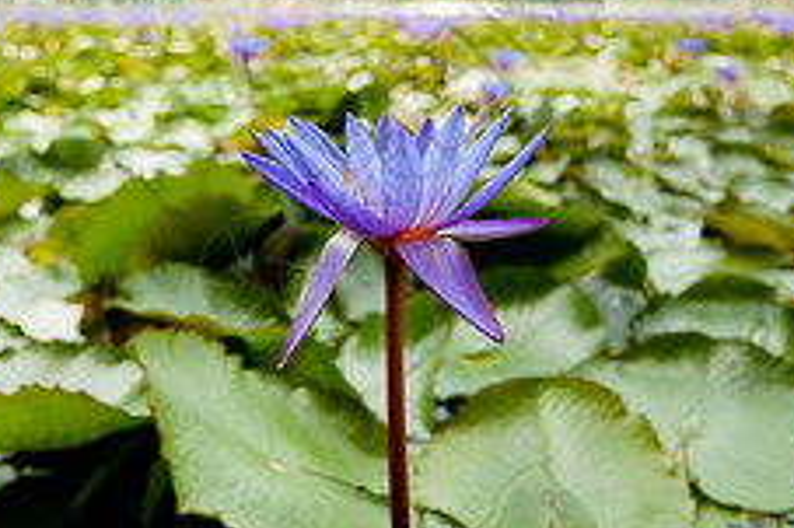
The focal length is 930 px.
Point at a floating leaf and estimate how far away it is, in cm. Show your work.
Pixel: (557, 473)
Edge pixels: (431, 442), (690, 512)
Apparent size = √((690 − 431)² + (512 − 442)²) = 268 px
Real size ≈ 15.1 cm
Depth = focal length × real size ÷ apparent size = 930 × 15.1 ÷ 268 = 52.4 cm
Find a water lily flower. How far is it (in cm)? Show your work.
Pixel: (397, 204)
Edge pixels: (246, 159), (543, 225)
Apparent size = √((543 − 246)² + (225 − 159)²) = 304 px
Real size ≈ 11.0 cm
Depth = focal length × real size ÷ apparent size = 930 × 11.0 ÷ 304 = 33.7 cm
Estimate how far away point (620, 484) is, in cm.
52.5
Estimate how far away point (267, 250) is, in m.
0.708
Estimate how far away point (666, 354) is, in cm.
66.1
